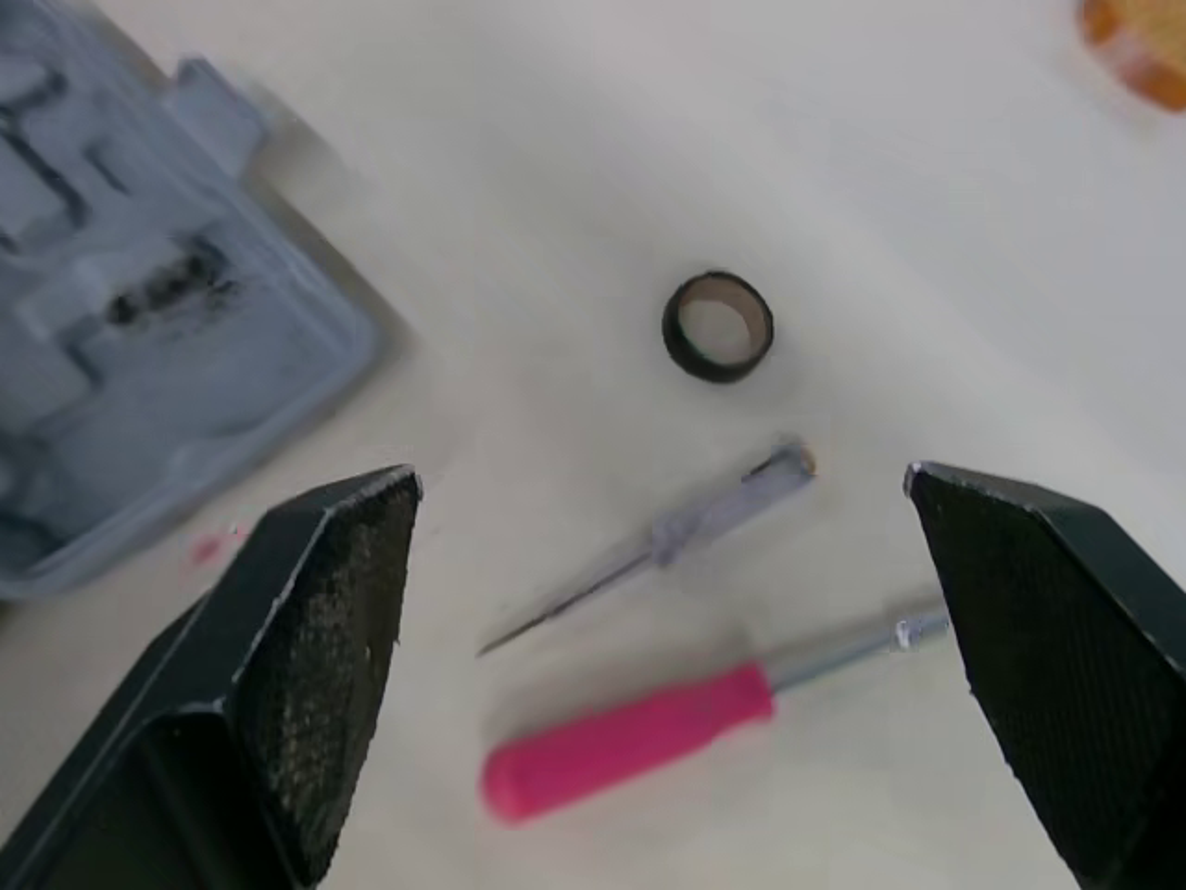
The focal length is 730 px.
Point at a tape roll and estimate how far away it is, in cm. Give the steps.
Pixel: (714, 360)
Opposite edges: (677, 292), (756, 362)
Apparent size = √((756 - 677)² + (362 - 292)²) = 106 px
True size ≈ 3.9 cm
Depth = focal length × true size / apparent size = 730 × 3.9 / 106 = 26.9 cm
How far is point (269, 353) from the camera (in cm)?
22.7
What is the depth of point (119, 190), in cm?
23.3
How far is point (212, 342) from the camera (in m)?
0.225
